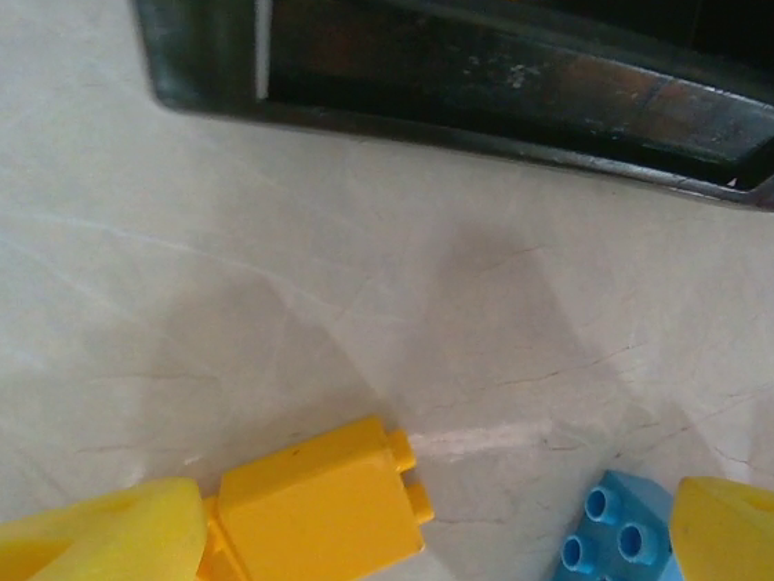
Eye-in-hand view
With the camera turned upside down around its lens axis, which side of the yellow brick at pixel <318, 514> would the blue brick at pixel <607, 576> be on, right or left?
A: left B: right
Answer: A
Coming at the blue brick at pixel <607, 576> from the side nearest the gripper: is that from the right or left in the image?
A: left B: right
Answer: A
